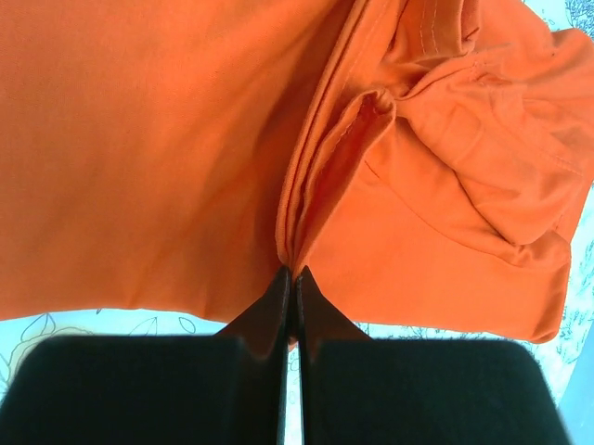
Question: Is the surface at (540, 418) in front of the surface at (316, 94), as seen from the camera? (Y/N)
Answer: Y

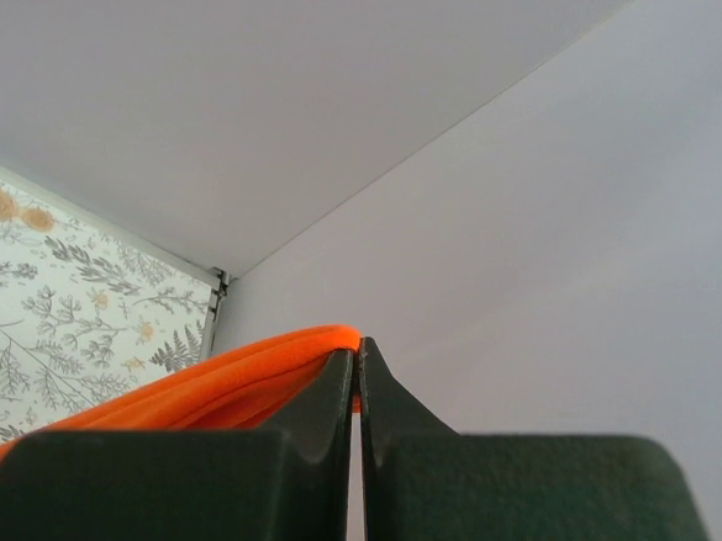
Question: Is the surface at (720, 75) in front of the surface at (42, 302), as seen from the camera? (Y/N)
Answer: Y

